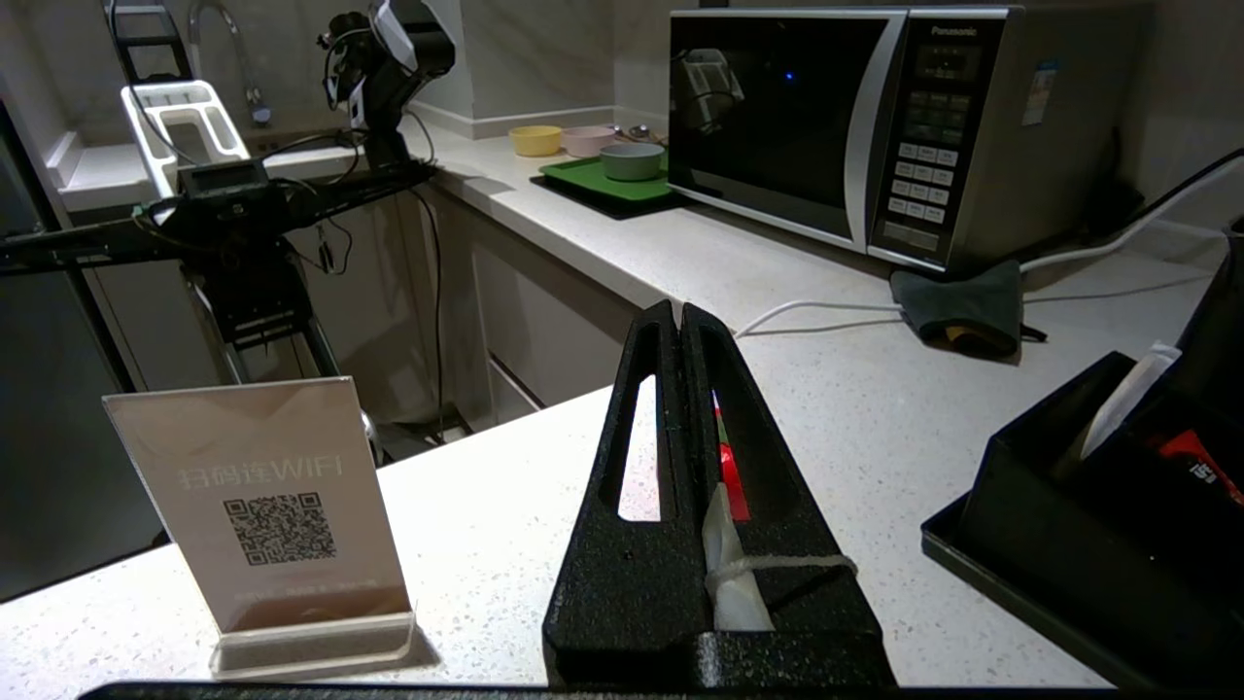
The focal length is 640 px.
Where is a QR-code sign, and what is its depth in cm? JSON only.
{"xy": [283, 531], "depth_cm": 30.1}
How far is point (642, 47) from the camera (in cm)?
145.2
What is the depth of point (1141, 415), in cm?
37.0
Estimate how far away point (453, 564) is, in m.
0.37
